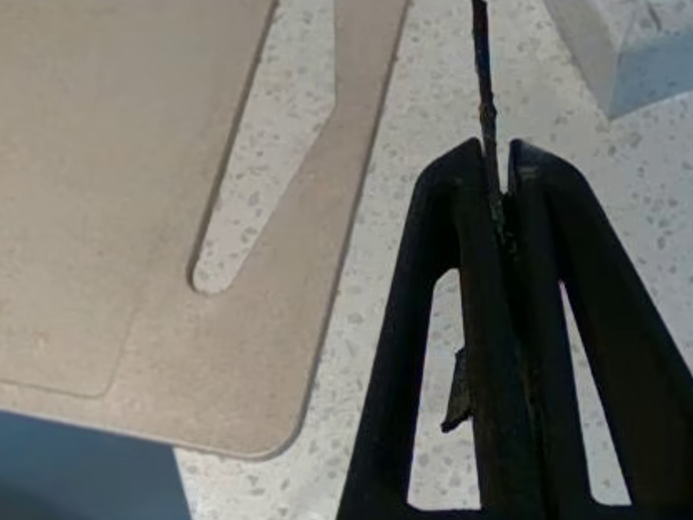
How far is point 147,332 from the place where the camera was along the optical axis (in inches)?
13.54

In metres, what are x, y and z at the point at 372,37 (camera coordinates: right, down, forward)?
(0.009, -0.080, 0.378)

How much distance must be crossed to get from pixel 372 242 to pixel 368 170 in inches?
1.02

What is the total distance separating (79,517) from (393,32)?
0.48m

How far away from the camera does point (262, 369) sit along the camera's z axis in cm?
33.7

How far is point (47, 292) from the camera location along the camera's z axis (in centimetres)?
35.2

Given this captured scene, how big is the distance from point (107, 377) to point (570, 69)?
189 millimetres

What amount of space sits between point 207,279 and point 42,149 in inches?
3.08

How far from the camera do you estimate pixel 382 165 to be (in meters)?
0.36

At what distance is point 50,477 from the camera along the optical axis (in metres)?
0.63

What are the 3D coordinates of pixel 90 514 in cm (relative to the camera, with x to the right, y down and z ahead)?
(-17.3, 17.1, 73.6)

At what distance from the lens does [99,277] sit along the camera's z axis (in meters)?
0.35

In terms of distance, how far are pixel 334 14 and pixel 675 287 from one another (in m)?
0.15

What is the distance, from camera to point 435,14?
0.38 m

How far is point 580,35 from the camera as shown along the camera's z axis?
356 mm

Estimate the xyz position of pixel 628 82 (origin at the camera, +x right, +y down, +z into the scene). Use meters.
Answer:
(0.093, -0.059, 0.344)

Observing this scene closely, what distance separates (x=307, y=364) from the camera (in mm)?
336
